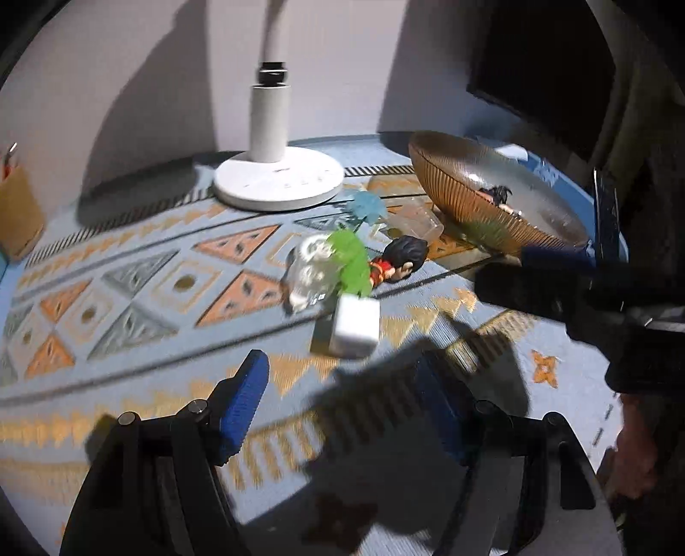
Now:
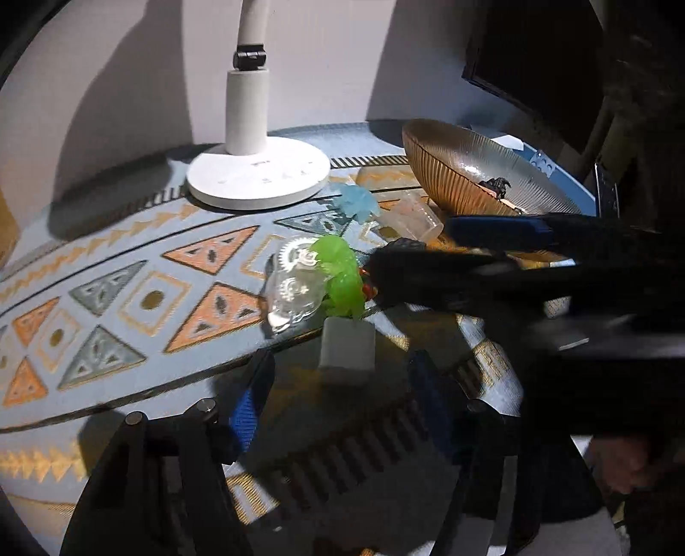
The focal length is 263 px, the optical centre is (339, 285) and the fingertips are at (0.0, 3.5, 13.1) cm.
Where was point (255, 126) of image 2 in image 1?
[277, 136]
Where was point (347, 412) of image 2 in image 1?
[355, 380]
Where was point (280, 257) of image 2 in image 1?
[300, 250]
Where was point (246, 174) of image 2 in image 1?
[268, 179]
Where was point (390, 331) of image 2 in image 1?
[396, 314]
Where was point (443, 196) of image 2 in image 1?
[444, 201]
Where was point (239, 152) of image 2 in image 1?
[262, 159]
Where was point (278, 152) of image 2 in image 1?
[297, 160]
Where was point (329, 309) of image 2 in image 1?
[341, 290]
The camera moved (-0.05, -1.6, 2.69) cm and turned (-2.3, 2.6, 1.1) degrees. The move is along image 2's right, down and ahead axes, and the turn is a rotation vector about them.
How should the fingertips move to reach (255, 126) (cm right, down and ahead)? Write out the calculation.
In image 1: (277, 136)
Lens distortion: too large to triangulate
Depth ≈ 23.7 cm
Right of the camera ≈ -9.1 cm
Down from the camera ≈ -17.3 cm
Offset = (right, down, depth) − fingertips = (-9.1, -17.3, 23.7) − (0.0, 3.5, 13.1) = (-9.1, -20.8, 10.6) cm
Is that point where the fingertips would close? no
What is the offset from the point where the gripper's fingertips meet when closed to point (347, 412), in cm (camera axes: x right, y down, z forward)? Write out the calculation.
In image 1: (355, 380)
Lens distortion: too large to triangulate
Depth ≈ 12.7 cm
Right of the camera ≈ 0.4 cm
Down from the camera ≈ 6.7 cm
Offset = (right, down, depth) − fingertips = (0.4, 6.7, 12.7) − (0.0, 3.5, 13.1) = (0.4, 3.2, -0.4) cm
Is that point where the fingertips would close? no
